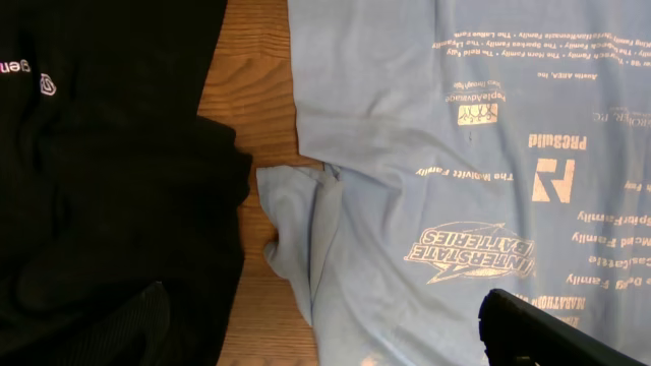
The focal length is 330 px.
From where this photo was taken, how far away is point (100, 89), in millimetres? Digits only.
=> 276
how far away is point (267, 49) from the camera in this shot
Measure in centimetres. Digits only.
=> 29.8
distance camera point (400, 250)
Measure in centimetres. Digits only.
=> 31.7
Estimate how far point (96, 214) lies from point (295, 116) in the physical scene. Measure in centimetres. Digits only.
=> 18.1
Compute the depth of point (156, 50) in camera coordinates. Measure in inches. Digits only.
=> 11.1
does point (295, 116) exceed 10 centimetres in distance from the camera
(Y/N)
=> Y.
